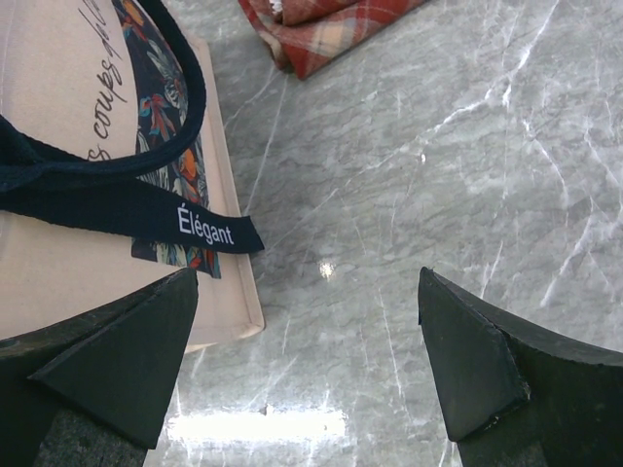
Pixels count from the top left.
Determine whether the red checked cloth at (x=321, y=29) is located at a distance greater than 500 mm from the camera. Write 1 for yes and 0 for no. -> 0
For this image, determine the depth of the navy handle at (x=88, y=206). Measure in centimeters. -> ~19.1 cm
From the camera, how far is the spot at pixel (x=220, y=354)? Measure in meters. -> ~0.360 m
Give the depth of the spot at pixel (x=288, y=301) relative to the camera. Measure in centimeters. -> ~35.4 cm
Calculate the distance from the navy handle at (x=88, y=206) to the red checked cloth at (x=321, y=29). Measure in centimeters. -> ~29.5 cm
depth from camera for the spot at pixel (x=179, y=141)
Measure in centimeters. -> ~24.6 cm
